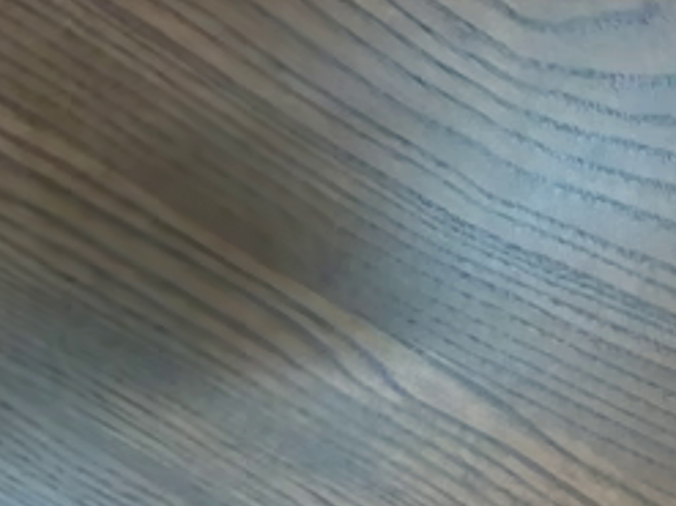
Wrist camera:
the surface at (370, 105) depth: 25.6 cm.
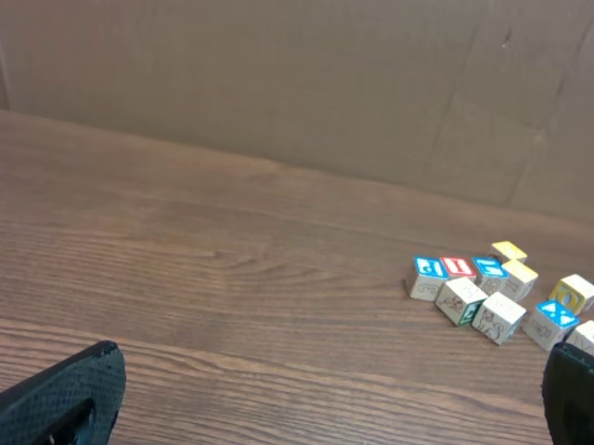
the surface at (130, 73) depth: 57.6 cm.
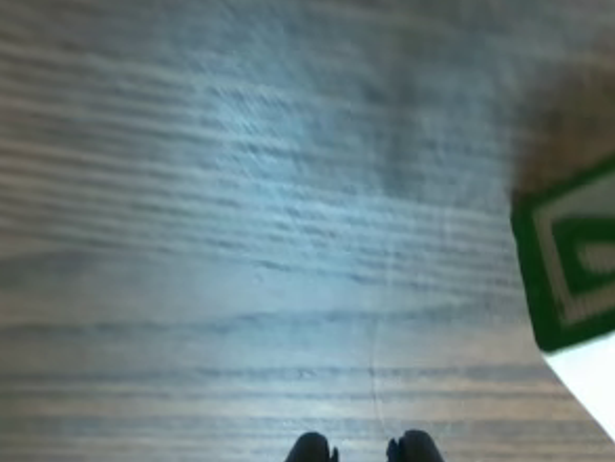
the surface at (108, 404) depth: 15.5 cm.
